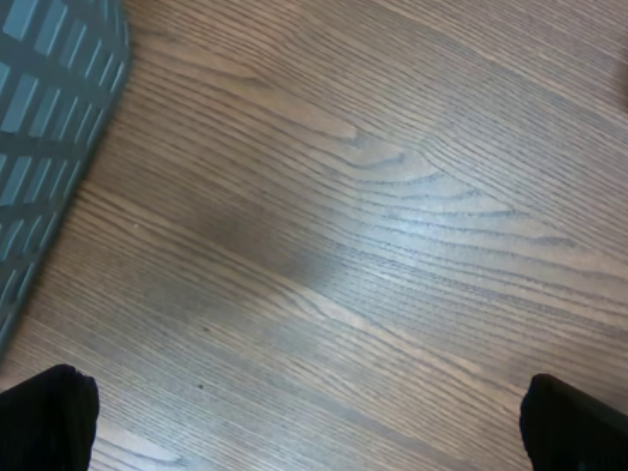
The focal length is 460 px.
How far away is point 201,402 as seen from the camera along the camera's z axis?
350mm

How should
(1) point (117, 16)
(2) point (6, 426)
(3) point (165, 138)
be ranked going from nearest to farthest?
1. (2) point (6, 426)
2. (1) point (117, 16)
3. (3) point (165, 138)

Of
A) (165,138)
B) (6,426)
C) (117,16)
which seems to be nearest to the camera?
(6,426)

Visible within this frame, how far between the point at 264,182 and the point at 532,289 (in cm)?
21.9

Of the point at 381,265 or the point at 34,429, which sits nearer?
the point at 34,429

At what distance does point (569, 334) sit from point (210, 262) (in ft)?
0.92

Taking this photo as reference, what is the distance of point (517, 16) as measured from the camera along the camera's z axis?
0.34 m

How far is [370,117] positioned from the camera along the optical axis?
338 millimetres

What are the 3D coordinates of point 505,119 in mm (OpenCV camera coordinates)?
(142, -87, 342)

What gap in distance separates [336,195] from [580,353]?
0.742 feet

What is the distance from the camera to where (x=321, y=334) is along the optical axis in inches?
13.73

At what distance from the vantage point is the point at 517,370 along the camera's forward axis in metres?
0.36

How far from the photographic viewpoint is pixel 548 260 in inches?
13.82

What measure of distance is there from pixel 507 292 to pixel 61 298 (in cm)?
33.7

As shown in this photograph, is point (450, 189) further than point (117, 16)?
Yes

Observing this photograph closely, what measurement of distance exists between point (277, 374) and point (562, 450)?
28.5 centimetres

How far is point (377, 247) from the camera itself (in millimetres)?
345

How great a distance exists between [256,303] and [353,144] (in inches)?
5.48

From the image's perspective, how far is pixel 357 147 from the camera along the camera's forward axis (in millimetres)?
339

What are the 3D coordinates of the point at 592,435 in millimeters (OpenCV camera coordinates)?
(45, 32, 75)

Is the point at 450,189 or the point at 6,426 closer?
the point at 6,426

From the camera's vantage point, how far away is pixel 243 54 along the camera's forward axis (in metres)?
0.33

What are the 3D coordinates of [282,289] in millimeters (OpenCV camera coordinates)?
(-23, 41, 345)
